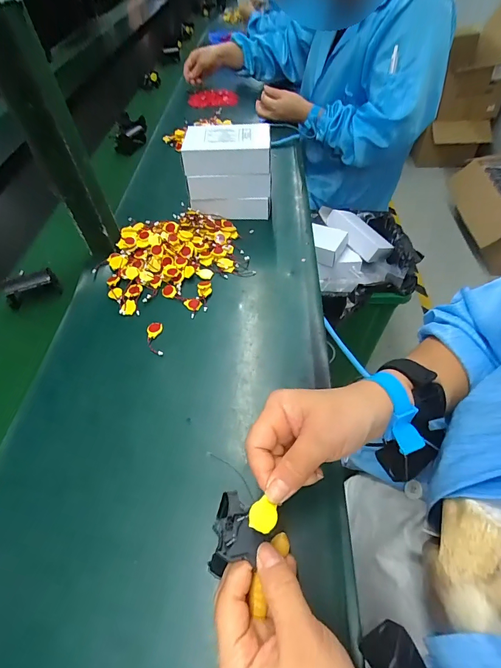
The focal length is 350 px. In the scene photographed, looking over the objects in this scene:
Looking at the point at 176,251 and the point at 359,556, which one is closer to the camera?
the point at 359,556

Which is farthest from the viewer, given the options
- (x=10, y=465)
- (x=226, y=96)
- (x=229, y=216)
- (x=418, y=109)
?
(x=226, y=96)

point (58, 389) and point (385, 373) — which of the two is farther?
point (58, 389)

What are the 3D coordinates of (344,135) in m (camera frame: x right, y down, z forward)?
(0.223, -0.469, 0.823)

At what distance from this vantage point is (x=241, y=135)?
1.851ft

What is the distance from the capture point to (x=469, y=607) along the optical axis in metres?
0.21

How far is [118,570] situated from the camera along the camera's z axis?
30.2 cm

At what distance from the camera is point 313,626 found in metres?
0.21

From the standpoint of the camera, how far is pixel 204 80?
3.730ft

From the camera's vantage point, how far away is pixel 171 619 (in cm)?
28.4

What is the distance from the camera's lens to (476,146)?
1.98 metres

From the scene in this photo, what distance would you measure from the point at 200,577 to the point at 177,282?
362 millimetres

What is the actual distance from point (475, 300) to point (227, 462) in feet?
0.98

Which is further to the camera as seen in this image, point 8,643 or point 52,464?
point 52,464

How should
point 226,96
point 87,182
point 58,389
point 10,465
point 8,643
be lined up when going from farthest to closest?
point 226,96, point 87,182, point 58,389, point 10,465, point 8,643

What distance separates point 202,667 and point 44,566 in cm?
15.4

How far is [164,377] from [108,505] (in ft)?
0.47

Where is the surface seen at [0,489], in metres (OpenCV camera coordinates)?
(-0.240, 0.149, 0.334)

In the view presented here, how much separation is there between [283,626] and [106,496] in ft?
0.68

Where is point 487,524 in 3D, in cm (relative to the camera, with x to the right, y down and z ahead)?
(15.1, 12.1, 22.1)

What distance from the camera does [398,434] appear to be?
0.932 ft

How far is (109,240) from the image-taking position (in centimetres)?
54.2

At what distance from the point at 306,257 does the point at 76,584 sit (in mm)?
477
